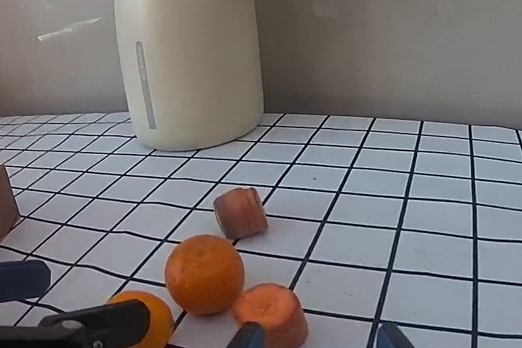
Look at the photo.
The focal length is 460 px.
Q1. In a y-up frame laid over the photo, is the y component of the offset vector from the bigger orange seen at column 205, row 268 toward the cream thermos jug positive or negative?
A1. positive

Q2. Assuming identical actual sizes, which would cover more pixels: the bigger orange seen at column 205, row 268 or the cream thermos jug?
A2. the bigger orange

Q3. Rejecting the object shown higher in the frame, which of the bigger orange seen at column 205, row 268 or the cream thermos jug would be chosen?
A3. the bigger orange

